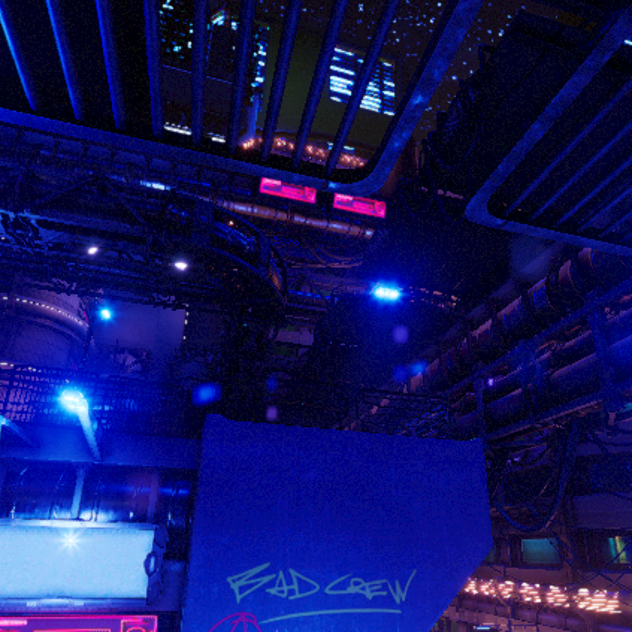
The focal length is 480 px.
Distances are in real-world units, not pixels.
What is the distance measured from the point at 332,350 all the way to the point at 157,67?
1935 cm

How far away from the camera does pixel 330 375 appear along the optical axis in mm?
24127

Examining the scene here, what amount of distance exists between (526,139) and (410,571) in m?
10.7

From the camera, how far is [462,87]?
32.1ft

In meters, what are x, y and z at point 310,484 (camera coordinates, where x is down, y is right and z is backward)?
(4.00, -0.13, -10.81)

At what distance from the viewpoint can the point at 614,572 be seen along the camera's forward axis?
17228 mm

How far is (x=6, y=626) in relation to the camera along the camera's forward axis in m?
8.80

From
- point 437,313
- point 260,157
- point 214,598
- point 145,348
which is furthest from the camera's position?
point 145,348

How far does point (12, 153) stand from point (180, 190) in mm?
14577

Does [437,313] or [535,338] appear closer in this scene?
[535,338]

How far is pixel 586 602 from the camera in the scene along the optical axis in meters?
17.2

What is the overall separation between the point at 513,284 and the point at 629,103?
19.3 ft

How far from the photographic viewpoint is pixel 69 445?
33.0ft

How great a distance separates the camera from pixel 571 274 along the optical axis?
494 inches

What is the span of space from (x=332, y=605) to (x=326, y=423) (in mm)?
21920

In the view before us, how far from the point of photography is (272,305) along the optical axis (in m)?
23.6

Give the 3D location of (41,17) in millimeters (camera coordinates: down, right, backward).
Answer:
(-33661, -31436, -60972)

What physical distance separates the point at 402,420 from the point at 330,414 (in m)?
9.05

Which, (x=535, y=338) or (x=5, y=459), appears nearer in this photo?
(x=5, y=459)

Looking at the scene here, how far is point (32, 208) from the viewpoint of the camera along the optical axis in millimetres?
17338

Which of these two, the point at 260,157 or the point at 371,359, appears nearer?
the point at 260,157

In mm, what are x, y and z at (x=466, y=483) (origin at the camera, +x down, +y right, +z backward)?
(4352, 3918, -11787)

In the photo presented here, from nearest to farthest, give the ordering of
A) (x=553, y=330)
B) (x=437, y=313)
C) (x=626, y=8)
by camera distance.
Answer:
(x=626, y=8)
(x=553, y=330)
(x=437, y=313)
